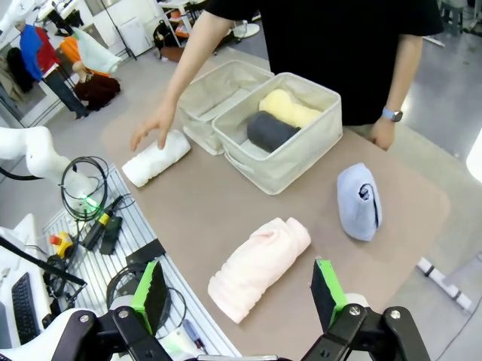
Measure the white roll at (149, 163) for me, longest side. 21.3 centimeters
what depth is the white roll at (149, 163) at 77.5 centimeters
